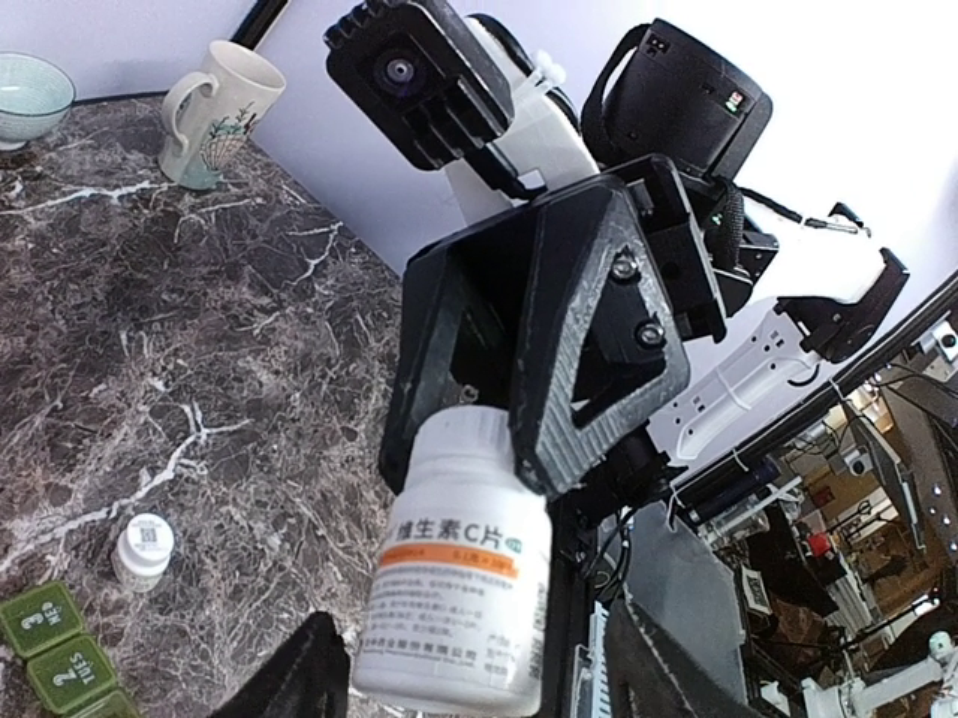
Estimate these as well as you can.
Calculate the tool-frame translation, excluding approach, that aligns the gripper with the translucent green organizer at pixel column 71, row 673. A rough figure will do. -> left: 18 cm / down: 11 cm
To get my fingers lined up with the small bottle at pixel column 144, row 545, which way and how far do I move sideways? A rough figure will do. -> left: 16 cm
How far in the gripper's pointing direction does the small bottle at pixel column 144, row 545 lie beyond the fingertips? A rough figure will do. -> about 9 cm
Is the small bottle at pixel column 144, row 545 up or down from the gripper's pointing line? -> down
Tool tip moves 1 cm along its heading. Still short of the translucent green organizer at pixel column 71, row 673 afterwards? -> yes
